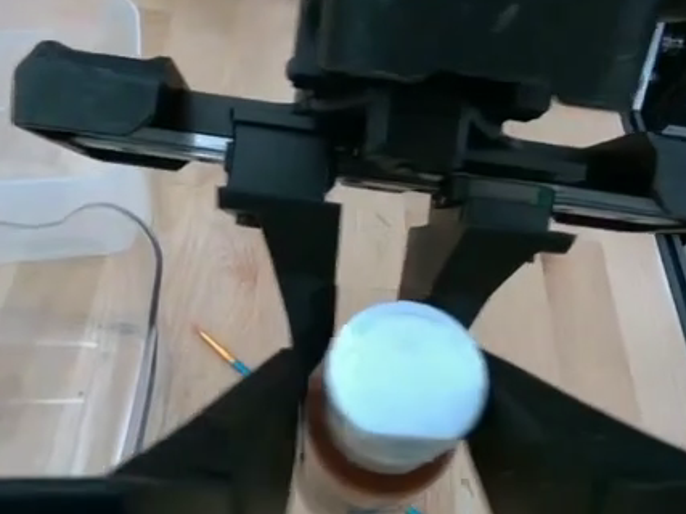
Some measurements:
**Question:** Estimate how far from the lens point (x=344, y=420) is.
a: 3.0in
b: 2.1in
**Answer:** a

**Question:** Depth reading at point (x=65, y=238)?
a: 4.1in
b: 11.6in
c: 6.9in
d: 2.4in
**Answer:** b

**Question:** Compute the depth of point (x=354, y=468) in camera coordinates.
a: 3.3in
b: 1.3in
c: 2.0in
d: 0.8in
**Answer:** a

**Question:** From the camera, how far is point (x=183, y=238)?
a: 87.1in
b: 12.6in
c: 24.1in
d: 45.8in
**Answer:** b

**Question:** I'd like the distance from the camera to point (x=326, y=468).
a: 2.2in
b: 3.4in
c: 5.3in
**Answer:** b

